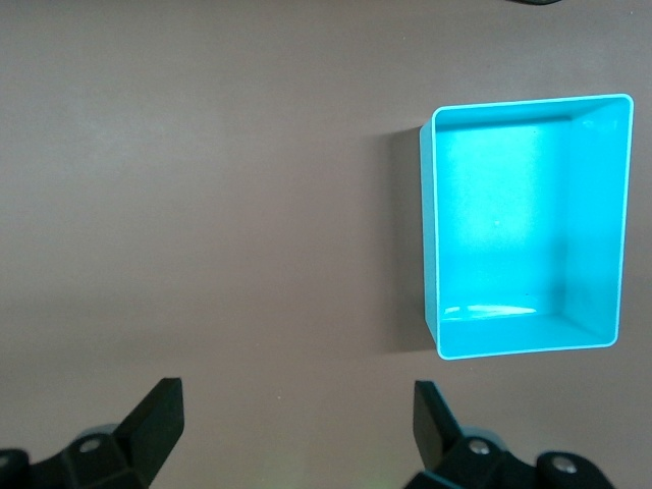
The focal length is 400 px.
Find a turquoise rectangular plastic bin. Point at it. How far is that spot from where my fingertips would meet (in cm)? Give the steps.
Where the fingertips would meet: at (302, 389), depth: about 16.4 cm
Turquoise rectangular plastic bin: at (524, 178), depth: about 58.1 cm
Forward = object depth - fingertip depth = 58.1 - 16.4 = 41.7 cm
Right of the fingertips: about 30.1 cm
Down from the fingertips: about -16.0 cm
Straight-line distance = sqrt(forward^2 + right^2 + down^2) = sqrt(41.7^2 + 30.1^2 + (-16.0)^2) = 53.9 cm
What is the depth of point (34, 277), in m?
0.598
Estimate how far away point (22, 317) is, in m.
0.609
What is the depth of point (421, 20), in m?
0.541
